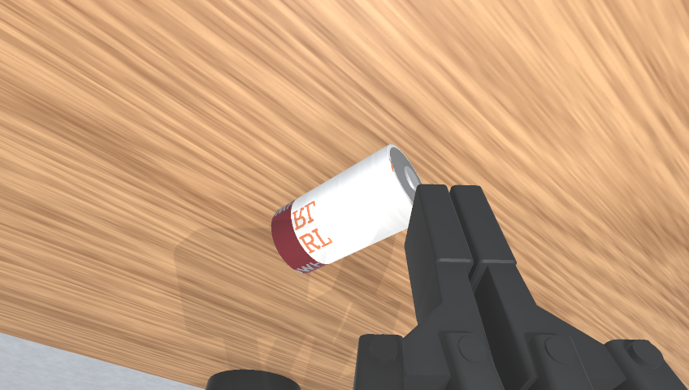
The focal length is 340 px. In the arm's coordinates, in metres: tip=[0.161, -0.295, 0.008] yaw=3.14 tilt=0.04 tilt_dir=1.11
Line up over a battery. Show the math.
Battery: pixel (347, 211)
Going straight down, the gripper lands at: (417, 133)
Offset right in the picture ≈ -0.028 m
Offset up in the picture ≈ -0.018 m
Picture right, in the arm's axes = (cos(yaw), sin(yaw)) = (cos(3.14), sin(3.14)) = (-1.000, 0.002)
Picture up, in the arm's axes = (-sin(yaw), cos(yaw)) = (-0.002, -1.000)
Move = offset right * picture right + offset up * picture up = -0.028 * (-1.000, 0.002) + (-0.018) * (-0.002, -1.000) = (0.028, 0.018) m
New position = tip + move = (0.161, -0.295) + (0.028, 0.018) = (0.189, -0.277) m
Length of the move = sqrt(0.028^2 + 0.018^2) = 0.033 m
Lined up before moving (within 0.02 m)? 0.033 >= 0.02, so no
